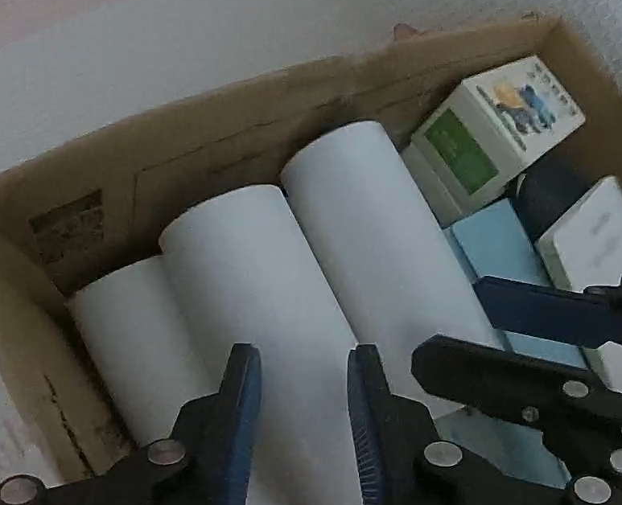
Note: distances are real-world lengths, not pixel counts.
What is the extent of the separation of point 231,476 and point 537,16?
25.9cm

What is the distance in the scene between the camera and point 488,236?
22.7 centimetres

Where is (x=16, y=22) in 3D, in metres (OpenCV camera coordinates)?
(-0.220, -0.169, 0.294)

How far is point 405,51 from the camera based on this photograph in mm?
167

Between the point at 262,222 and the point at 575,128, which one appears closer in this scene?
the point at 262,222

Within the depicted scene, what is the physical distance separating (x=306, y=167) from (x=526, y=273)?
129 millimetres

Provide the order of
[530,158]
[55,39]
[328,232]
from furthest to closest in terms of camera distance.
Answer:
[55,39] > [530,158] > [328,232]

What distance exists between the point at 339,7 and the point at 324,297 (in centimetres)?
30.1

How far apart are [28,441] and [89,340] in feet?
0.49

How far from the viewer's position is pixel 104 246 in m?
0.15

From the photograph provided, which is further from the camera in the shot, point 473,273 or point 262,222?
point 473,273

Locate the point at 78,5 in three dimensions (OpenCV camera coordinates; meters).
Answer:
(-0.180, -0.189, 0.319)

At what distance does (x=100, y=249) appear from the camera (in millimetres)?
147

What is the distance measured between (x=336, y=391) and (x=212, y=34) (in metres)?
0.32

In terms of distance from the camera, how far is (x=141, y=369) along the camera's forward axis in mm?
147

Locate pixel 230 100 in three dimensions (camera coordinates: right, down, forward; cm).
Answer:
(-2.2, -4.1, 12.9)

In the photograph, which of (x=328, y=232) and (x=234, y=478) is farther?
(x=328, y=232)

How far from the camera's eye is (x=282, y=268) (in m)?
0.15

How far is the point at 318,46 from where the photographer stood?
38.6 cm

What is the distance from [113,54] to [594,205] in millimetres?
337

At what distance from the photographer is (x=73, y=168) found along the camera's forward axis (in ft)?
0.36

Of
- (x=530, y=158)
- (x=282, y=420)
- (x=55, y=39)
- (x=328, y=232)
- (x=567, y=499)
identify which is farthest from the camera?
(x=55, y=39)

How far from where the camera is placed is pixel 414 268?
0.528ft
